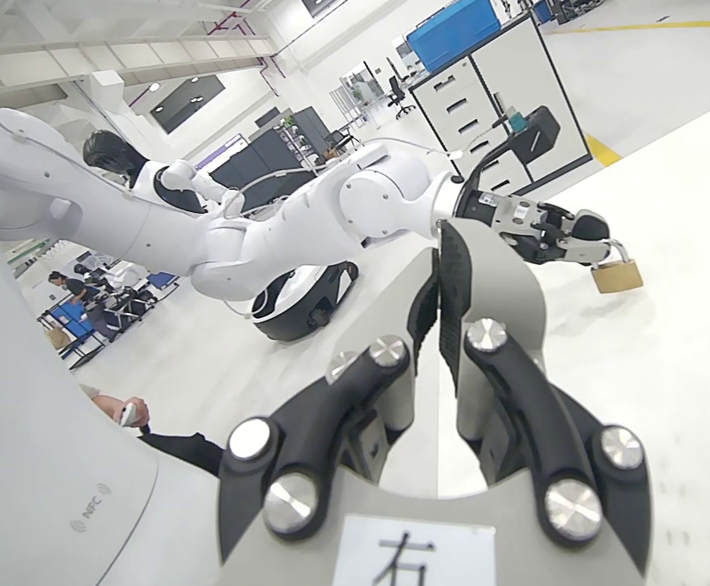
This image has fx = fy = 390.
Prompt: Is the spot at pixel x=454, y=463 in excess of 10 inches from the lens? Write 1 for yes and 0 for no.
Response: 1

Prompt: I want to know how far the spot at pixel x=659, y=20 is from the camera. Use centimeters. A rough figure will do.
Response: Maybe 300 centimeters.

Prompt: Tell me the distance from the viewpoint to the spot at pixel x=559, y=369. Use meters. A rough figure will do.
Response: 0.37 meters.

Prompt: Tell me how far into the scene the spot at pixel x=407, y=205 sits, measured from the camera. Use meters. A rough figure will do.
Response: Approximately 0.40 meters.

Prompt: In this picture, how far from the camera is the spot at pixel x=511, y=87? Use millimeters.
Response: Estimated at 1833 millimeters.

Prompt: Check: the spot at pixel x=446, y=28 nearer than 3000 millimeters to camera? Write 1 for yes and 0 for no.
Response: 1

